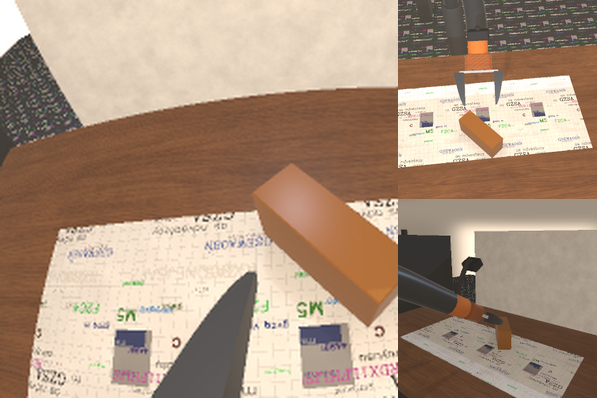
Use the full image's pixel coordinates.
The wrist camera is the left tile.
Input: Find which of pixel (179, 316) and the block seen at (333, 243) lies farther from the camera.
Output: Pixel (179, 316)
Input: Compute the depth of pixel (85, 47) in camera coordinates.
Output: 69.8 cm
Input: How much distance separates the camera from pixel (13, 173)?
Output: 55.8 cm
